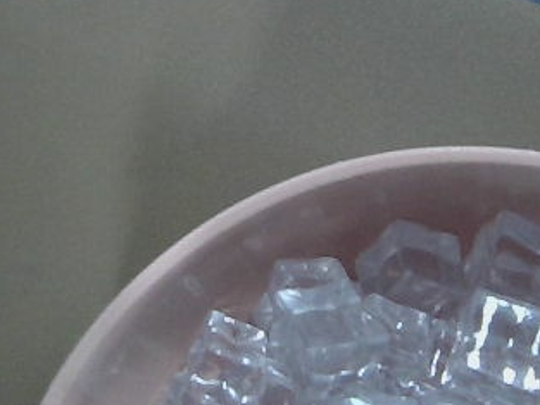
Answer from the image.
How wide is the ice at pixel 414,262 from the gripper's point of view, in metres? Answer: It's about 0.029 metres across.
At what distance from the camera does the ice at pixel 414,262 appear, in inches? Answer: The depth is 8.7 inches.
